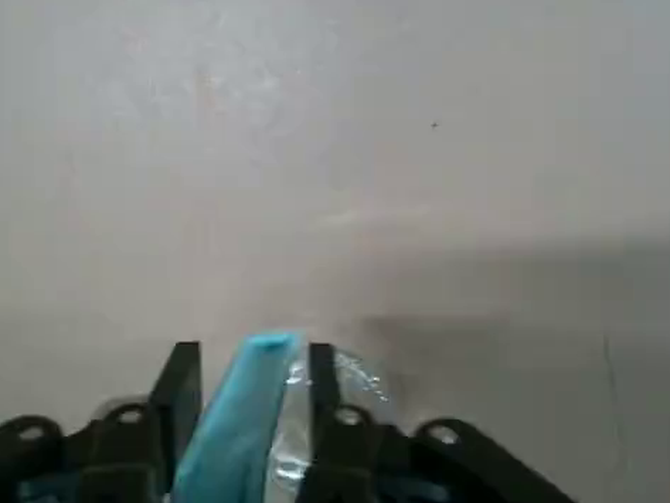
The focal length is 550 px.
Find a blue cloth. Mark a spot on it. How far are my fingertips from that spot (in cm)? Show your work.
Where the fingertips would meet: pixel (256, 373), depth ~ 15.6 cm
Blue cloth: pixel (218, 485), depth ~ 12.6 cm
Forward = object depth - fingertip depth = 12.6 - 15.6 = -3.0 cm
Right of the fingertips ~ -0.7 cm
Down from the fingertips ~ 1.6 cm
Distance = sqrt(forward**2 + right**2 + down**2) = sqrt((-3.0)**2 + (-0.7)**2 + 1.6**2) = 3.5 cm
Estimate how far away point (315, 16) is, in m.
0.248
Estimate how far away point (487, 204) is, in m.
0.239
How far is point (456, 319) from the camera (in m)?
0.244
